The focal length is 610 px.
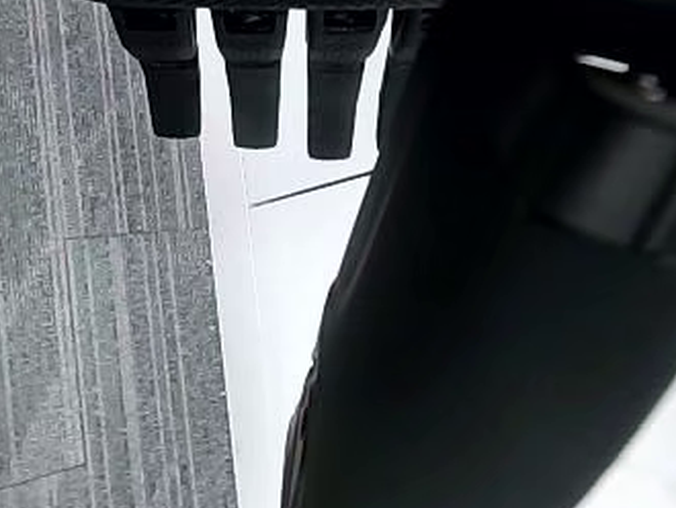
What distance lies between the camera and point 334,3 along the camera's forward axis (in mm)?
76

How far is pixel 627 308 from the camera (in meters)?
0.05

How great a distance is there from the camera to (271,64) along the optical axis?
13.9 cm

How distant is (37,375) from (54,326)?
47mm

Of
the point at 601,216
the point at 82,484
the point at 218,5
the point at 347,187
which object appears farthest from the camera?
the point at 82,484

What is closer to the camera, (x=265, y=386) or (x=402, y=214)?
(x=402, y=214)

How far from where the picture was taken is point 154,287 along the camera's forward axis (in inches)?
25.31

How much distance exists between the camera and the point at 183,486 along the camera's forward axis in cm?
65.6

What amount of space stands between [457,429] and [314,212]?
46.3 cm

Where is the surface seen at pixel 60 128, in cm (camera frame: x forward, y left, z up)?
(58.8, 27.8, 12.7)

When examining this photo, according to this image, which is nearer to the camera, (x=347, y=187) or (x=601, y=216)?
(x=601, y=216)

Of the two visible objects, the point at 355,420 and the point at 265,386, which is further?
the point at 265,386

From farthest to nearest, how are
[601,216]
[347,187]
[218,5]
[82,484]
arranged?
[82,484]
[347,187]
[218,5]
[601,216]

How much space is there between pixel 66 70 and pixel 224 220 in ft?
0.73

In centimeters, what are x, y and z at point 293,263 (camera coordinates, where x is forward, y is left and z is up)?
(54.8, 3.9, -0.6)

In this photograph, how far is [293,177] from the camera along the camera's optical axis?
532 mm

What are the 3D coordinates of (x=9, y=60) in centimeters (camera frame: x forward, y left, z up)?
(56.0, 32.0, 18.9)

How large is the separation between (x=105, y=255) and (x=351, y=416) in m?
0.60

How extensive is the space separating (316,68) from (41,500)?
588 millimetres

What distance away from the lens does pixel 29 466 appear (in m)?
0.57

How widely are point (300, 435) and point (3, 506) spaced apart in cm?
61.0

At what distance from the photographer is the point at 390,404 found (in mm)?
55

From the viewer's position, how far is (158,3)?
0.253 feet
